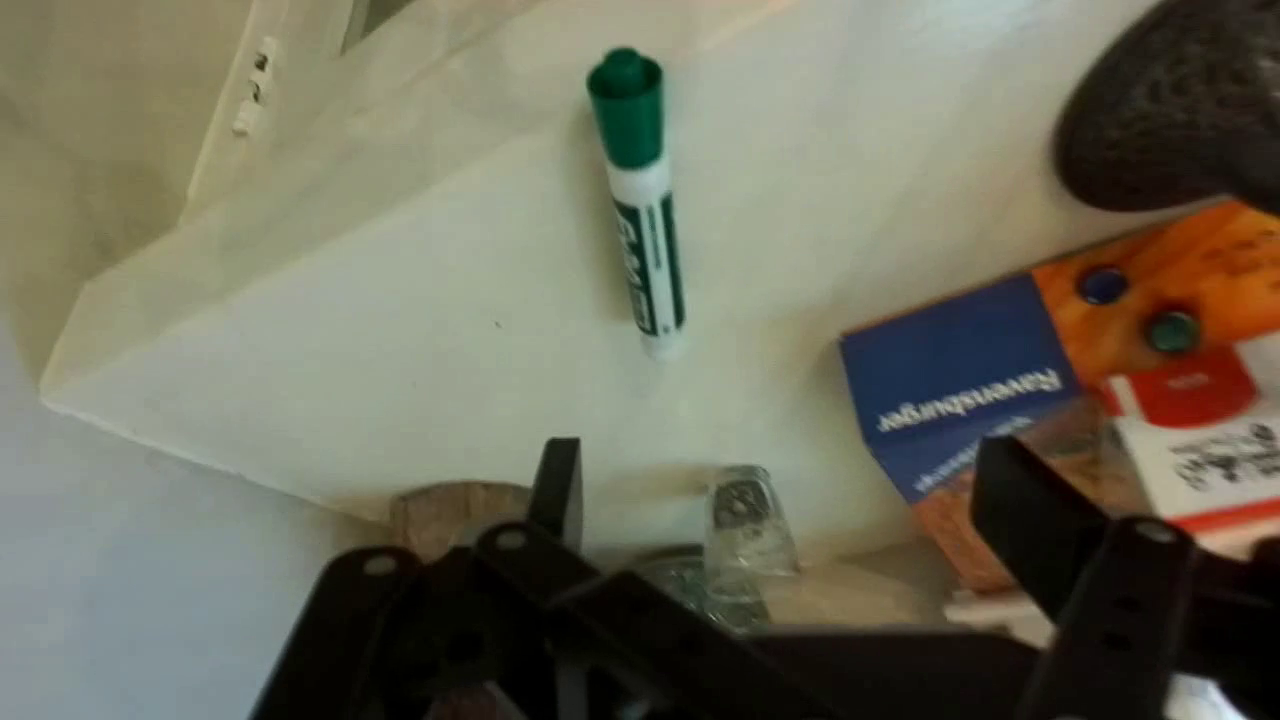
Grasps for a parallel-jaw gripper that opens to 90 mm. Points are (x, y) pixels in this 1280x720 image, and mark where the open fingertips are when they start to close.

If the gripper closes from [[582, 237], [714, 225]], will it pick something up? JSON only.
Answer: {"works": true}

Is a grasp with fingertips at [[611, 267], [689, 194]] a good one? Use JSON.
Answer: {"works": false, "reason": "slips"}

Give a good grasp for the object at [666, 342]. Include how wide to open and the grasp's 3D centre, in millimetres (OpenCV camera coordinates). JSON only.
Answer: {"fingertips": [[585, 241], [711, 225]], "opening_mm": 39, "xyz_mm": [1, -40, 224]}

